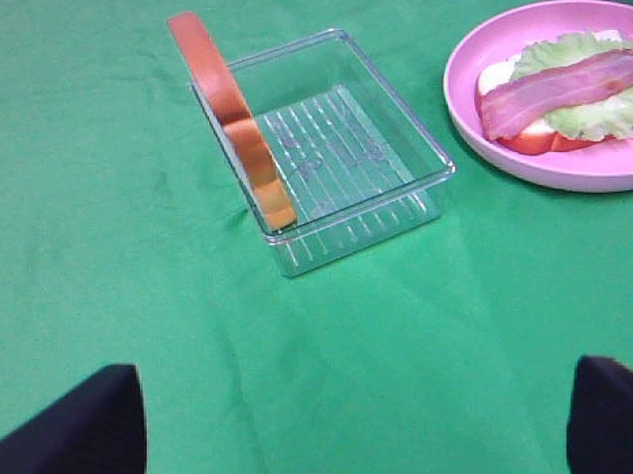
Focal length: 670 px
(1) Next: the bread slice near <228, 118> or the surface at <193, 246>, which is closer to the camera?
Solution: the bread slice near <228, 118>
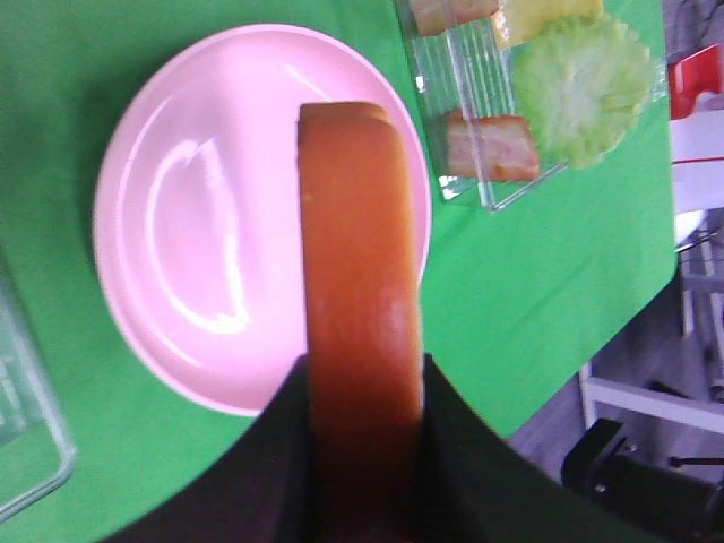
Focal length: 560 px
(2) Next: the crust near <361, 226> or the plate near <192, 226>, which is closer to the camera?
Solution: the crust
